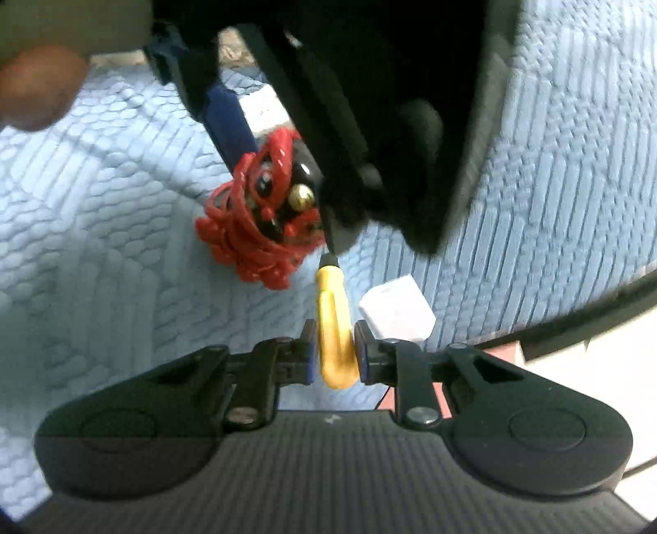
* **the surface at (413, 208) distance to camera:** 8.4 centimetres
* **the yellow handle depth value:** 12.7 centimetres
